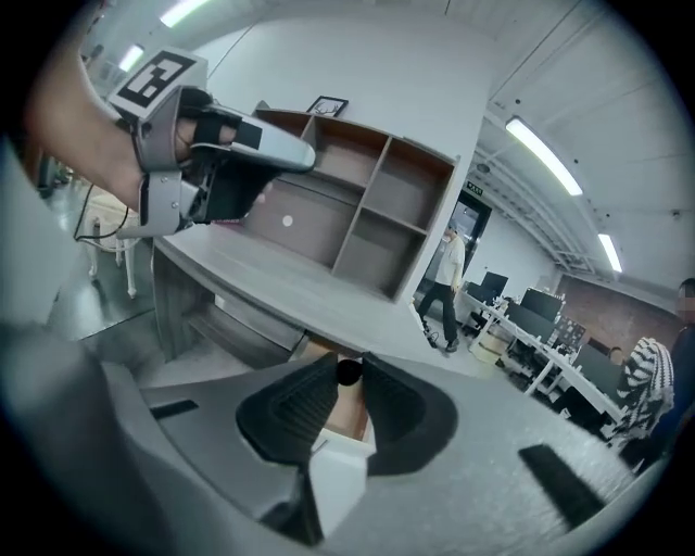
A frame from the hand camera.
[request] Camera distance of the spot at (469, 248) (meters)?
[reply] 2.956
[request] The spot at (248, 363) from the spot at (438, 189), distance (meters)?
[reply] 1.109
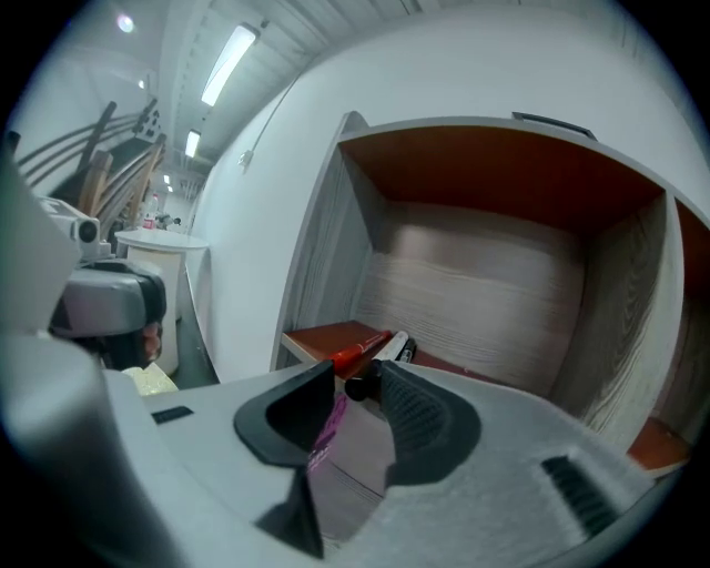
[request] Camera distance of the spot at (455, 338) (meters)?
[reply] 0.187
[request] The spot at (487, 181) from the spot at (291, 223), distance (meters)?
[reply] 0.424
